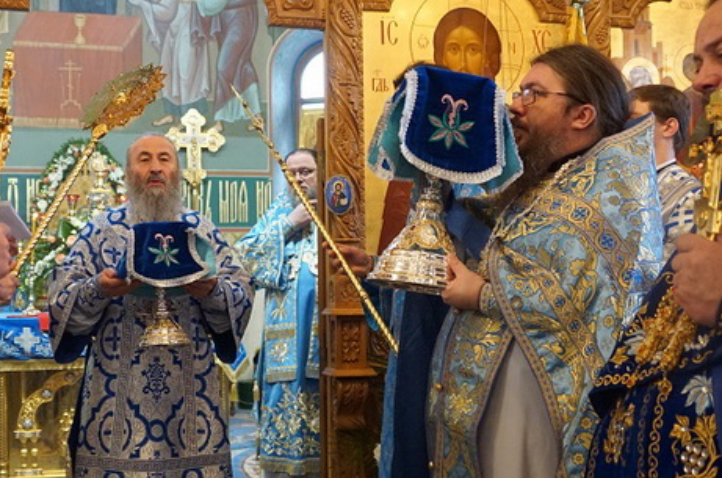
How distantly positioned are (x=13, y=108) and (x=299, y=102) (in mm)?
3281

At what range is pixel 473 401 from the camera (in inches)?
106

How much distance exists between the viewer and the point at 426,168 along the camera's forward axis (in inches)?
104

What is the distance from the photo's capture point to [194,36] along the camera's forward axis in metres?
12.2

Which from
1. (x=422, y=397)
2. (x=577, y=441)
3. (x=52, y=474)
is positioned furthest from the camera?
(x=52, y=474)

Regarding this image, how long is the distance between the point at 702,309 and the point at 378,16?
3.28m

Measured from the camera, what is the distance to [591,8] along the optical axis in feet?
16.6

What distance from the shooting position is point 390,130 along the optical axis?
276 centimetres

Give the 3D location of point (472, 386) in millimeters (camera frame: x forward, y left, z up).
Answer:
(2717, -302, -400)

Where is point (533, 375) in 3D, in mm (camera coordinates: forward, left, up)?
(2672, -459, -363)

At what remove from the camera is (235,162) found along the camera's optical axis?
12148 mm

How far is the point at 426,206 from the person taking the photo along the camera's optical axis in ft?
8.90

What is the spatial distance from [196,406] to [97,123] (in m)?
1.26

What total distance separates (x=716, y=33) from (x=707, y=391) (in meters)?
0.71

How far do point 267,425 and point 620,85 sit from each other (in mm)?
3710

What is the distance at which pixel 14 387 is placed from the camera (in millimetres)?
6571

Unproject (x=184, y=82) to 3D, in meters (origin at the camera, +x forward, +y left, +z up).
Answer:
(12.12, 2.16, 1.91)

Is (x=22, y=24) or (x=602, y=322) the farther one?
(x=22, y=24)

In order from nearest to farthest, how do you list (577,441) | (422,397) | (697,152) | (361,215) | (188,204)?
1. (697,152)
2. (577,441)
3. (422,397)
4. (361,215)
5. (188,204)

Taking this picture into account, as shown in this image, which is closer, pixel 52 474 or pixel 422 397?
pixel 422 397

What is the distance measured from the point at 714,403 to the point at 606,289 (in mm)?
850

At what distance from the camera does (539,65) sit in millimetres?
2983

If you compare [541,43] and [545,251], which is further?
[541,43]
